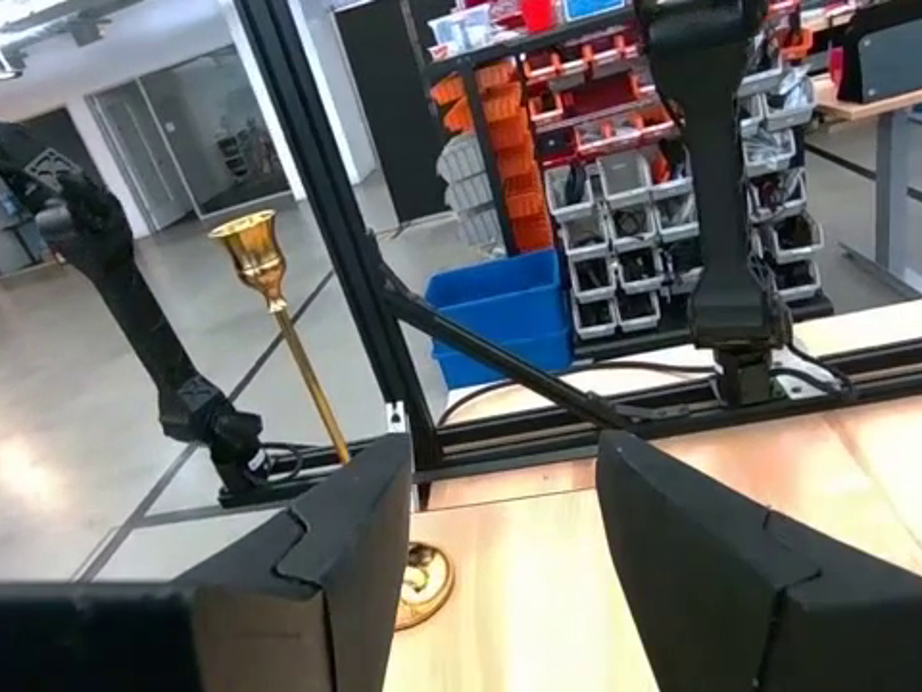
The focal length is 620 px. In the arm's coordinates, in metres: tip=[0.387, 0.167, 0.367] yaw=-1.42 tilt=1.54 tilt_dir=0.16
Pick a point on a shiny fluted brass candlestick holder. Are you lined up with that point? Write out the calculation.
Shiny fluted brass candlestick holder: at (244, 237)
Spot straight below the gripper: below the picture
Offset right in the picture ≈ -0.095 m
Offset up in the picture ≈ 0.184 m
Picture right, in the arm's axes = (cos(yaw), sin(yaw)) = (cos(-1.42), sin(-1.42)) = (0.150, -0.989)
Picture up, in the arm's axes = (-sin(yaw), cos(yaw)) = (0.989, 0.150)
Move = offset right · picture right + offset up · picture up = -0.095 · (0.150, -0.989) + 0.184 · (0.989, 0.150) = (0.168, 0.122) m
New position = tip + move = (0.387, 0.167) + (0.168, 0.122) = (0.555, 0.289) m
Length of the move = √(0.168² + 0.122²) = 0.208 m
Lined up (within 0.02 m)? 0.208 ≥ 0.02, so no
